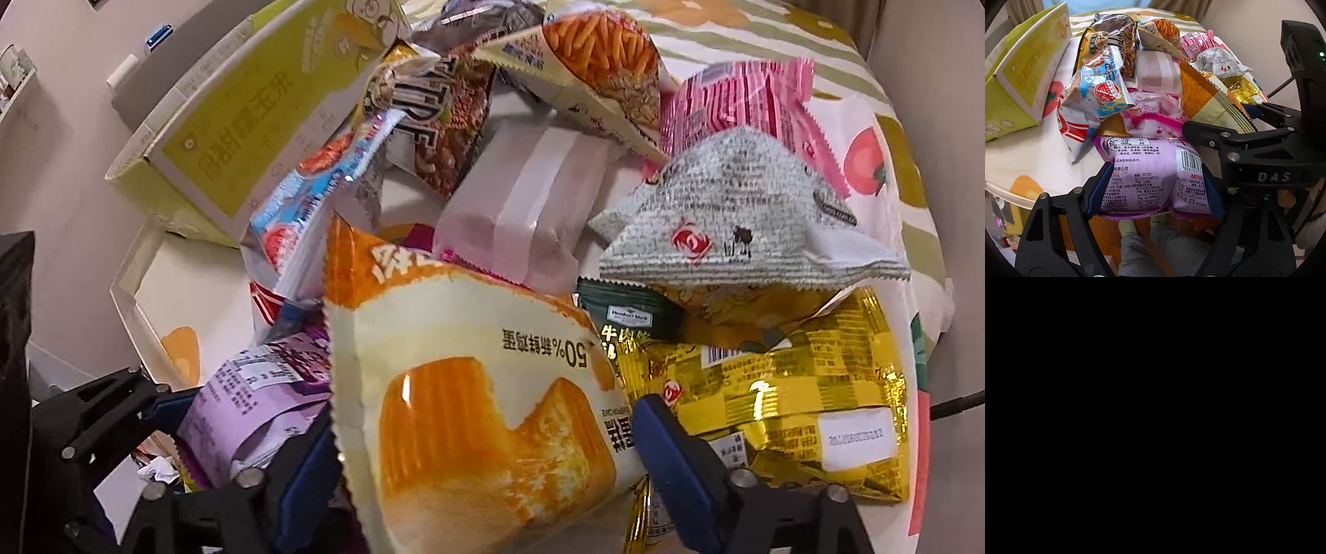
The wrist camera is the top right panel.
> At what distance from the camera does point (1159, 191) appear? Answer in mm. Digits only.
94
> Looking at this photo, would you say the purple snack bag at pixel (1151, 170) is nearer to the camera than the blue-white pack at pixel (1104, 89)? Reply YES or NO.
YES
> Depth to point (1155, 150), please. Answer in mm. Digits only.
103
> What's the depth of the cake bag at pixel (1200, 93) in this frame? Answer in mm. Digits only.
101
